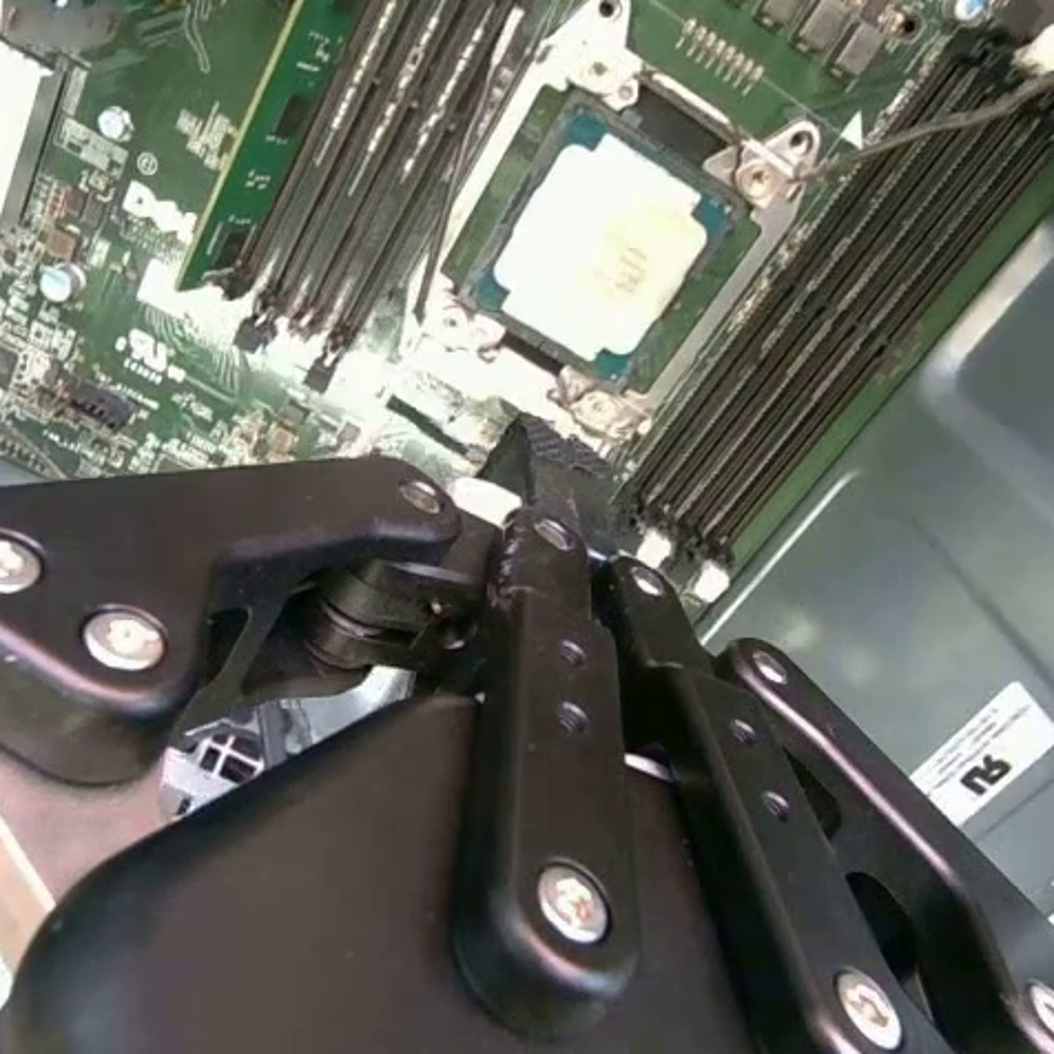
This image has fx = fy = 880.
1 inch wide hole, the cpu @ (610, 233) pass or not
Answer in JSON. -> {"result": false}
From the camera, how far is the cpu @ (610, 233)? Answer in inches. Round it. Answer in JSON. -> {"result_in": 9}
